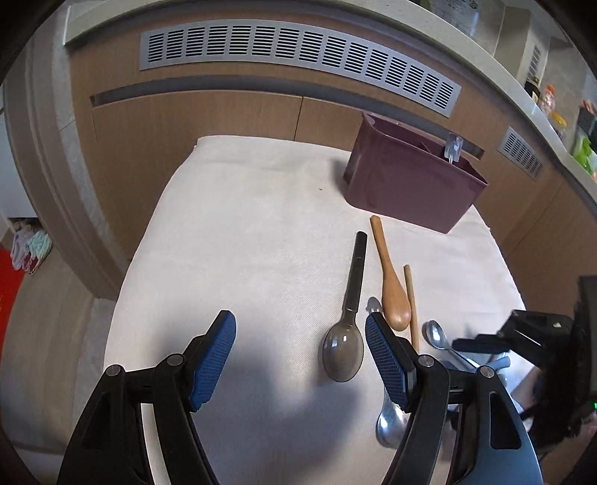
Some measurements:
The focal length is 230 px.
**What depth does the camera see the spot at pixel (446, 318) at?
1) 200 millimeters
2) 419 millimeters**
1) 200 millimeters

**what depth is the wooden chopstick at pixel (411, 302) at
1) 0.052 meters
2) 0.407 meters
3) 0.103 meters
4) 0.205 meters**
4) 0.205 meters

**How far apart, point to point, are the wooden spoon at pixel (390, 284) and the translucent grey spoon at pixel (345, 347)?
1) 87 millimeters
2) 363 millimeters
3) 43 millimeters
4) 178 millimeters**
1) 87 millimeters

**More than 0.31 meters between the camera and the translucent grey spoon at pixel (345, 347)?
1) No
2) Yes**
1) No

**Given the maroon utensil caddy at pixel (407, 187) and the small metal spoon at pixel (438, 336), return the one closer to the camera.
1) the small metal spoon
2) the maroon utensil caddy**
1) the small metal spoon

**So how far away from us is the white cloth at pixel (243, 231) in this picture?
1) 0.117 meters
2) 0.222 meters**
2) 0.222 meters

